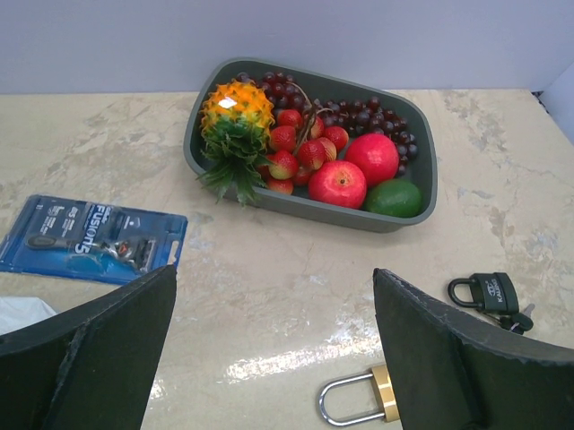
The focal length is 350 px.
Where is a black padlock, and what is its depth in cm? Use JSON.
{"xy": [493, 291], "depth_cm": 46.4}
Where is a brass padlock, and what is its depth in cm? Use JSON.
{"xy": [379, 374], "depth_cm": 39.5}
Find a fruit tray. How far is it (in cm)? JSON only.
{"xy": [321, 87], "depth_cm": 57.7}
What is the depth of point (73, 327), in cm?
8.2
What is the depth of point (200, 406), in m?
0.359
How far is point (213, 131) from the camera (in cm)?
44.6
